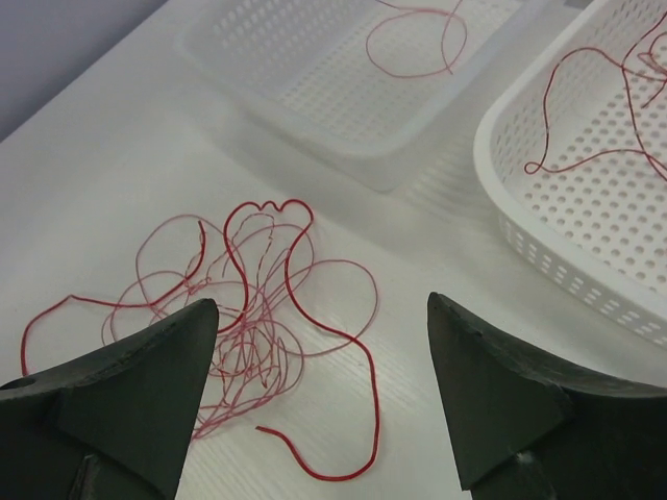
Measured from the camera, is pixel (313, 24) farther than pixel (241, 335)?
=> Yes
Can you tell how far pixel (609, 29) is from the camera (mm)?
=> Approximately 326 millimeters
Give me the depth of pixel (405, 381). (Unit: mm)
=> Approximately 292 millimeters
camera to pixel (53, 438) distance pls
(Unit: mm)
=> Approximately 63 millimeters
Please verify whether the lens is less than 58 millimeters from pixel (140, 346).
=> No
